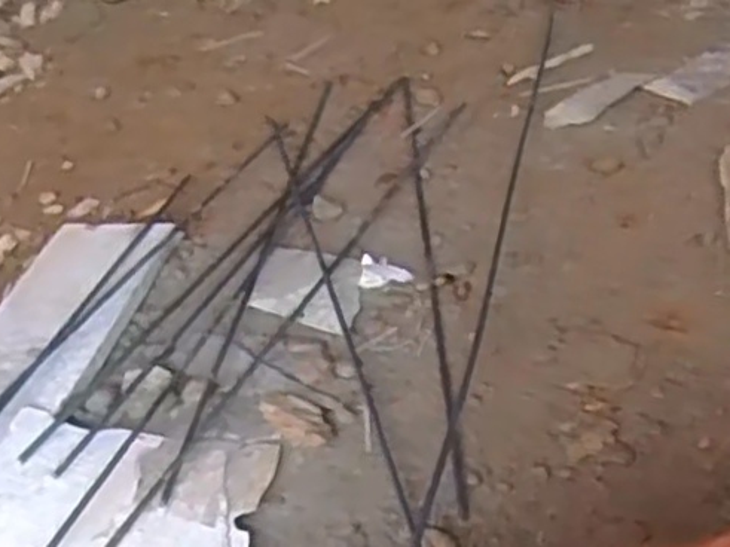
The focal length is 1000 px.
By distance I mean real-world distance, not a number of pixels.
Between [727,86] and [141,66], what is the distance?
84.4cm

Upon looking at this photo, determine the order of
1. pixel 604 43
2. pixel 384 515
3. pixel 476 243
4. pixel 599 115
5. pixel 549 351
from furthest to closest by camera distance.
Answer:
pixel 604 43
pixel 599 115
pixel 476 243
pixel 549 351
pixel 384 515

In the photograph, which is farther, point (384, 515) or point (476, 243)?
point (476, 243)

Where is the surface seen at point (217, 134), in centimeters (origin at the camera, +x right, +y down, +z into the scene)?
(-19.8, -18.7, 133.7)

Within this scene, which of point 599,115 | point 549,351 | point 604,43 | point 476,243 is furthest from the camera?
point 604,43

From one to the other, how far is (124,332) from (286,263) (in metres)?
0.186

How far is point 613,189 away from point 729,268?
0.173 meters

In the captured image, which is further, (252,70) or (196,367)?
(252,70)

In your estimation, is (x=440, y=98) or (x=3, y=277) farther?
(x=440, y=98)

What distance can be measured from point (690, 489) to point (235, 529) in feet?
1.205

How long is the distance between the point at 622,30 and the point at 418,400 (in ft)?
2.544

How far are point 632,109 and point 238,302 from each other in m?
0.567

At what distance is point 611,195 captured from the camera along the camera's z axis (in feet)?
3.685

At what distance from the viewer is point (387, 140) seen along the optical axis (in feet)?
4.191

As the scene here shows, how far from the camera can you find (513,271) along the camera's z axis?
104.7 cm

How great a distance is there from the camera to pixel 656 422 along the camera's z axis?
0.864m

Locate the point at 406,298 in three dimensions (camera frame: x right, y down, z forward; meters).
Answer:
(0.043, 0.025, 1.030)

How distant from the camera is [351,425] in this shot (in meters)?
0.897

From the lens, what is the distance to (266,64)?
1.499m

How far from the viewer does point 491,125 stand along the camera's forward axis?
129.0cm

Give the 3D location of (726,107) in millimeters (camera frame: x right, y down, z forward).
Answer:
(445, -204, 1230)

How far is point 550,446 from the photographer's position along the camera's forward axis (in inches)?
33.68

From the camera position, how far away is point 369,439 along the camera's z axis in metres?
0.880
